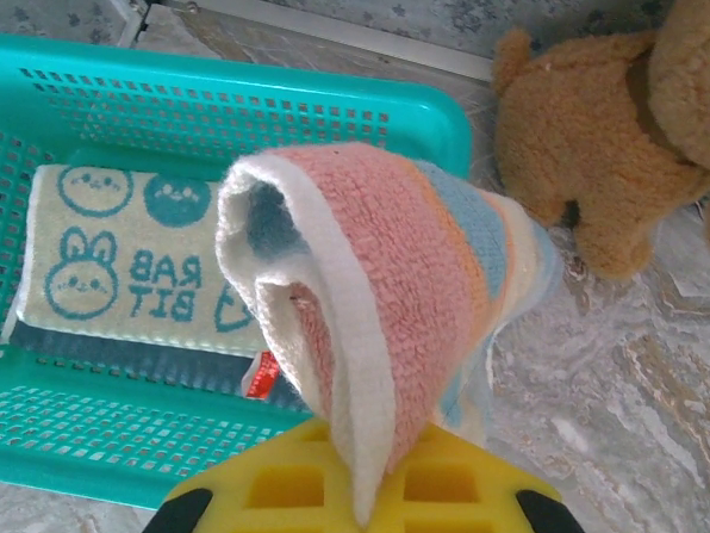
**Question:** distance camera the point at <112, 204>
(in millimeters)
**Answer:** Somewhere near 339 mm.

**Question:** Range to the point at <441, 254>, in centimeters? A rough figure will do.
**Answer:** The point at <441, 254> sits about 8 cm away.

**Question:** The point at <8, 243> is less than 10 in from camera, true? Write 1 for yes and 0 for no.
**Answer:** 0

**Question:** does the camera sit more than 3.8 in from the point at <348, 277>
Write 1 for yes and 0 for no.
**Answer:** 0

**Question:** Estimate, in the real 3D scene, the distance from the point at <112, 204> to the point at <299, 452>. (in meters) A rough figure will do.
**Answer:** Looks like 0.32 m.

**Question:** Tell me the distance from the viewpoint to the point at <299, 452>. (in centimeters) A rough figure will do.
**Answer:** It's about 7 cm away.

